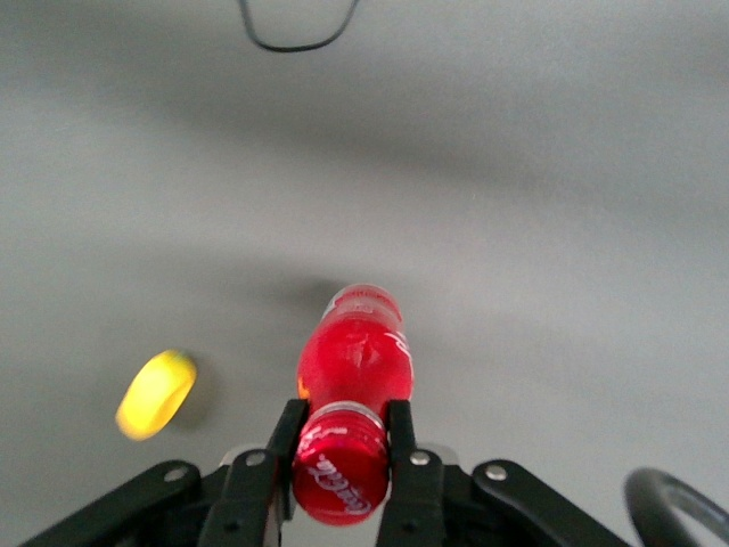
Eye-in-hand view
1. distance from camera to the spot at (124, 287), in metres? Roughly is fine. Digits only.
0.42
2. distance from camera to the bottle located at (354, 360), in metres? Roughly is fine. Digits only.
0.16
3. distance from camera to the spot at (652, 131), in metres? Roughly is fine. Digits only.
0.38
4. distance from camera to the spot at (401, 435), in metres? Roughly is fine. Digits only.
0.12
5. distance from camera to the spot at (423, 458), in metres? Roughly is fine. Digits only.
0.11
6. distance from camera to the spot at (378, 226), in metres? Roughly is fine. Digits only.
0.40
